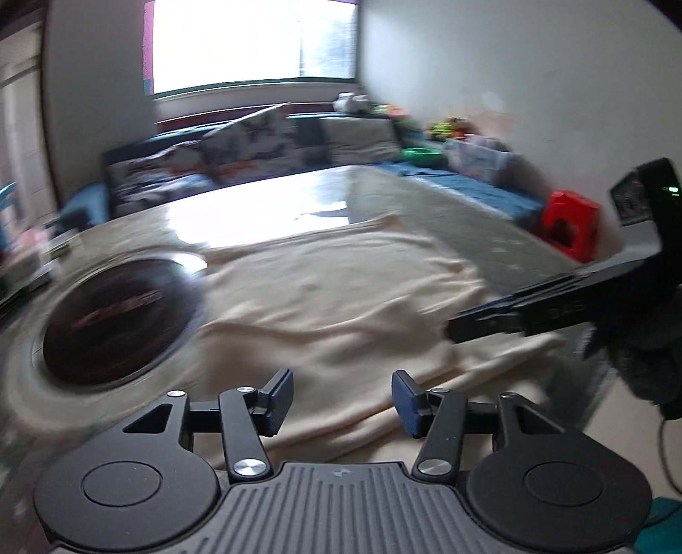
What depth does the camera see point (525, 85) at?

Approx. 1.5 m.

Can you tell if point (594, 210) is more than 0.9 m away from the camera?

Yes.

From the camera's point of view, is point (503, 78) or point (274, 102) farther away?

Point (274, 102).

is point (518, 188) nearer to camera compared to point (320, 396)

No.

Need depth of point (467, 246) from the camera.

Approx. 0.4 m.

